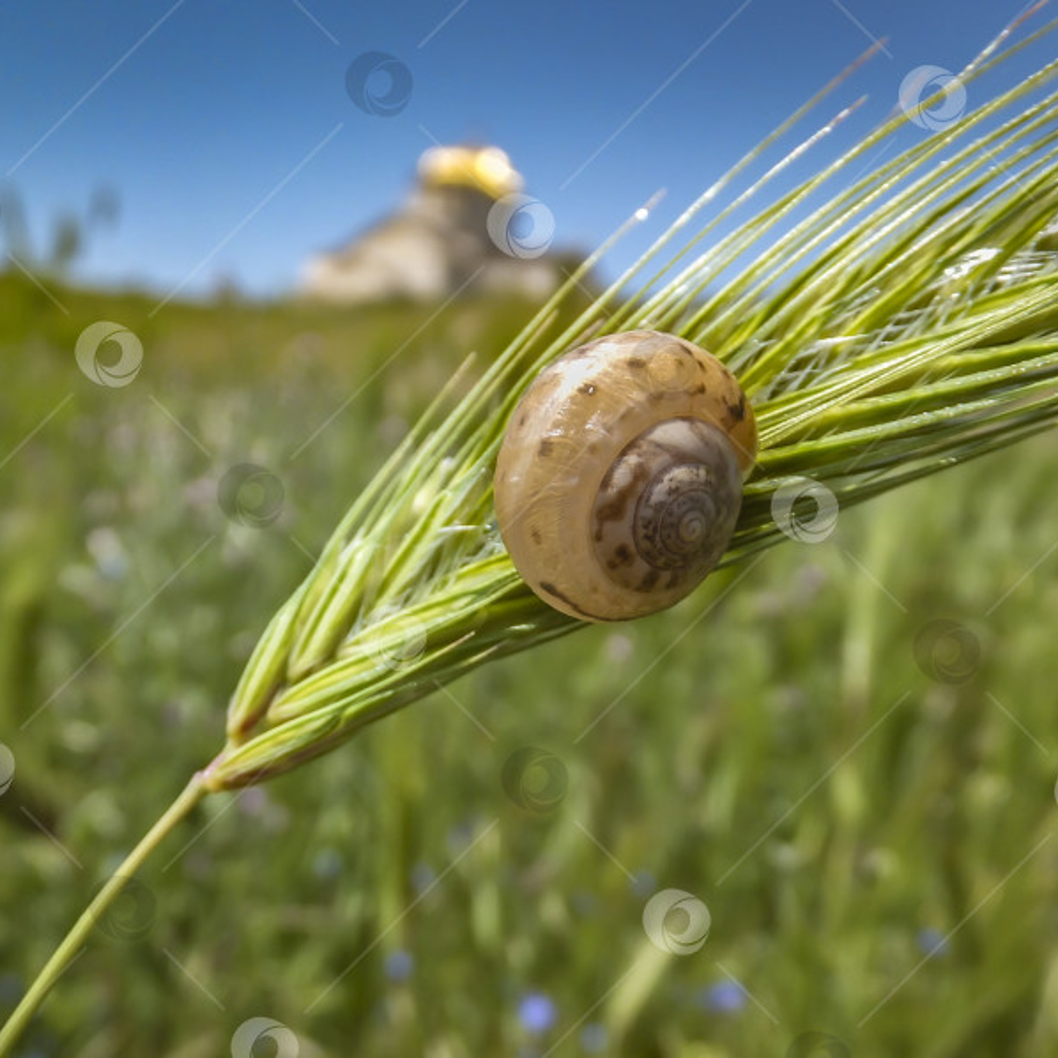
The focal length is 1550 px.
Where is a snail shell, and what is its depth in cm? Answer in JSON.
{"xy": [625, 473], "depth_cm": 7.5}
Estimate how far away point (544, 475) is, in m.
0.07
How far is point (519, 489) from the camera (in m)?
0.07
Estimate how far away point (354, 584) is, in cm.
7.9
